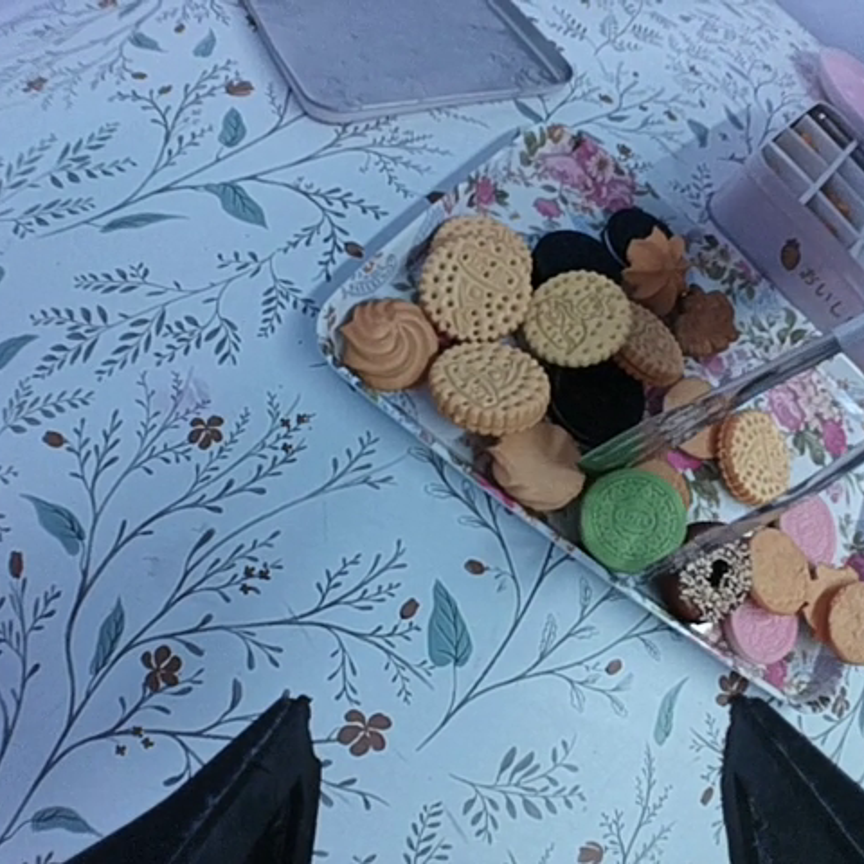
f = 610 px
Would a small move of the gripper to the camera's left take it farther from the green cookie?
a. no b. yes
b
A gripper heading camera-left to come level with the green cookie halts here. Which error is this, stopped short or overshot?
a. overshot b. stopped short
a
